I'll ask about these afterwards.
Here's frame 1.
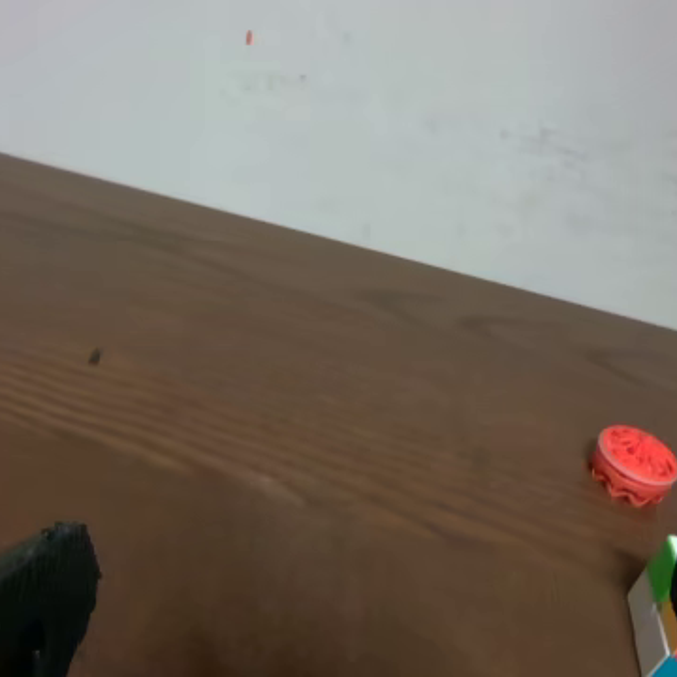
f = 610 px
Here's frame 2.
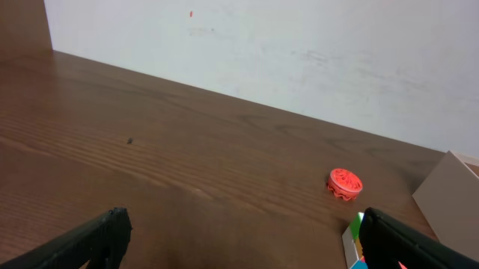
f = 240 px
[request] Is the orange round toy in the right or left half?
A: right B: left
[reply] A
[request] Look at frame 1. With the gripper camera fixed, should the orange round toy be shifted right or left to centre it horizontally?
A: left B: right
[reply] A
